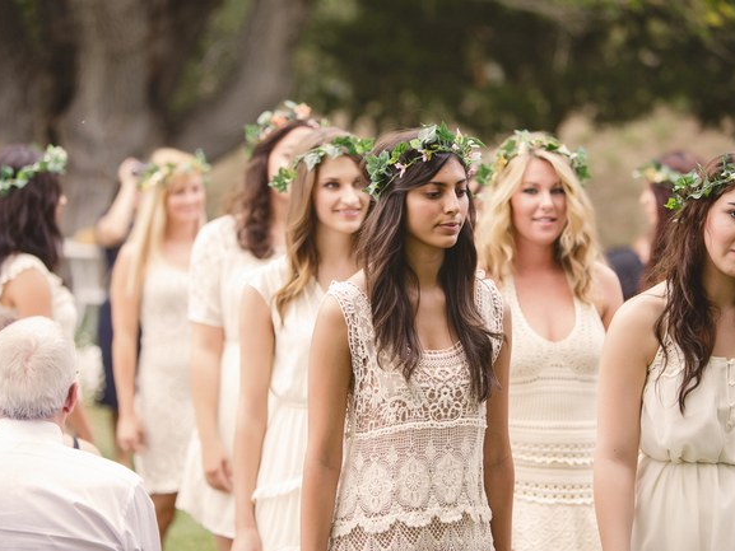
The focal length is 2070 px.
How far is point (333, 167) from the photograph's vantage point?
25.1ft

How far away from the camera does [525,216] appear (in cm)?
841

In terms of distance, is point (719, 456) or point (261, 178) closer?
point (719, 456)

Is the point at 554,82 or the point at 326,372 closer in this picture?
the point at 326,372

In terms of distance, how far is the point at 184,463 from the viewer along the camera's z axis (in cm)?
1091

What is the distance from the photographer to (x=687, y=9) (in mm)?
25027

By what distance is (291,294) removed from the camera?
294 inches

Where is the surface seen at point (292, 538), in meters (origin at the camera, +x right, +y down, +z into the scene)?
(-0.26, 0.92, 7.24)

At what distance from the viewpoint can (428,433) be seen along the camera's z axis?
5942mm

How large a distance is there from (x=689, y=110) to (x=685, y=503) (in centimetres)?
2284

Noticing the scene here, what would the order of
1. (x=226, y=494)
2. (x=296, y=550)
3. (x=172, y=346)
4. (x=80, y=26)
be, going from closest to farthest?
1. (x=296, y=550)
2. (x=226, y=494)
3. (x=172, y=346)
4. (x=80, y=26)

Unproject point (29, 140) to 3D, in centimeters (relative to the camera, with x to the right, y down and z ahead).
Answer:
(-442, -177, 2715)

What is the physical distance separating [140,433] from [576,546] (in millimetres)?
3817

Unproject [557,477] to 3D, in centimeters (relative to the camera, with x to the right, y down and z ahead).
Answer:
(72, 77, 787)

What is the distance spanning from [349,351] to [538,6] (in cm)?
2213

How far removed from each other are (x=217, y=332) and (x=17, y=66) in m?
18.9

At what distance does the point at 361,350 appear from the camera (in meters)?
5.92

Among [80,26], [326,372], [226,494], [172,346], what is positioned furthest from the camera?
[80,26]

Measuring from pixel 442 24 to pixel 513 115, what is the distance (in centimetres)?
240

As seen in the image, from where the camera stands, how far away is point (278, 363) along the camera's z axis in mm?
7533

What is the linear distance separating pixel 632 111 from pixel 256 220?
19.5 metres

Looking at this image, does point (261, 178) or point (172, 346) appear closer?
point (261, 178)

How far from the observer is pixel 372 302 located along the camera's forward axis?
600 centimetres
